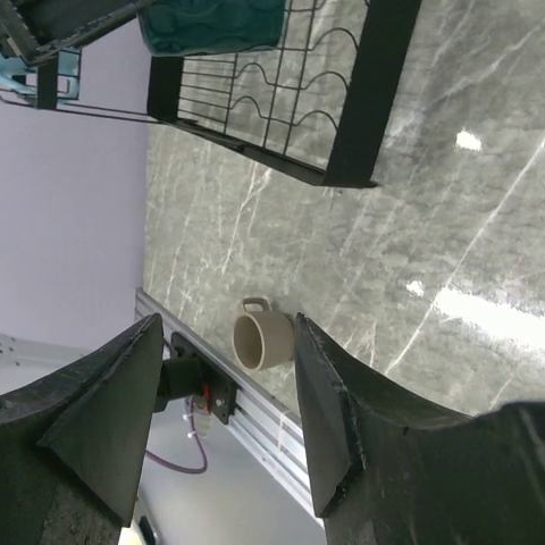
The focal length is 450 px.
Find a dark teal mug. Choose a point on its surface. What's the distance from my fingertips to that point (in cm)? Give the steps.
Where the fingertips would meet: at (226, 325), depth ≈ 14.9 cm
Dark teal mug: at (177, 27), depth ≈ 25.7 cm
Forward = object depth − fingertip depth = 25.7 − 14.9 = 10.8 cm
Right of the fingertips ≈ -3.2 cm
Down from the fingertips ≈ -15.9 cm
Total distance = √(forward² + right² + down²) = √(10.8² + (-3.2)² + (-15.9)²) = 19.5 cm
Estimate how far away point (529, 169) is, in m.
0.29
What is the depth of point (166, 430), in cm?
84.7
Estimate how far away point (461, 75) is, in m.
0.32
